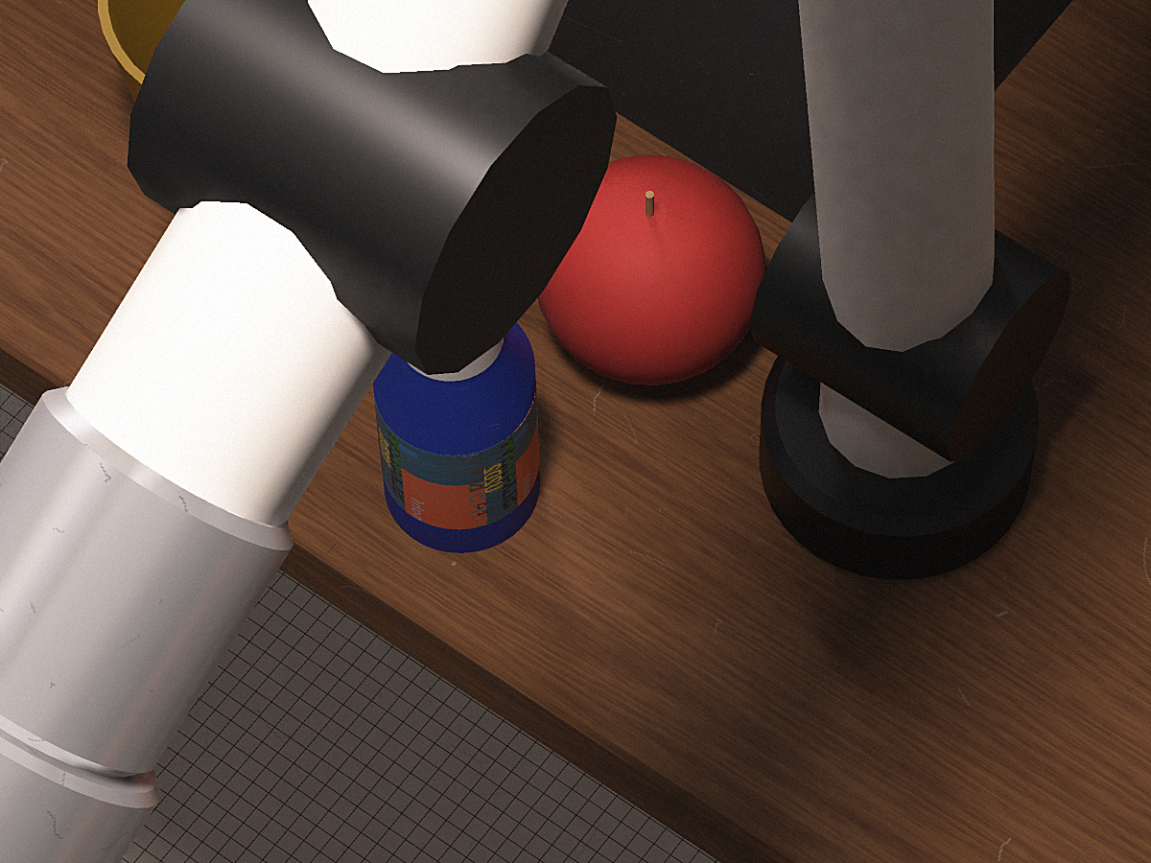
Question: What distance separates the bottle at (461, 447) from the camera (m)?
Answer: 1.26 metres

Question: Estimate depth: point (732, 311). Give it in m.
Answer: 1.30 metres

Question: Does the camera see point (45, 662) at a greater distance than point (143, 227)? Write 1 for yes and 0 for no.
Answer: 0

Question: From this vantage point, how far off is point (39, 216) (m)?
Answer: 1.37 metres

Question: I'm checking: point (1041, 296) further than 0.77 metres from the camera? Write 1 for yes and 0 for no.
Answer: 1

Question: Please determine whether point (425, 93) is closer to the camera than point (1102, 53). Write 1 for yes and 0 for no.
Answer: 1

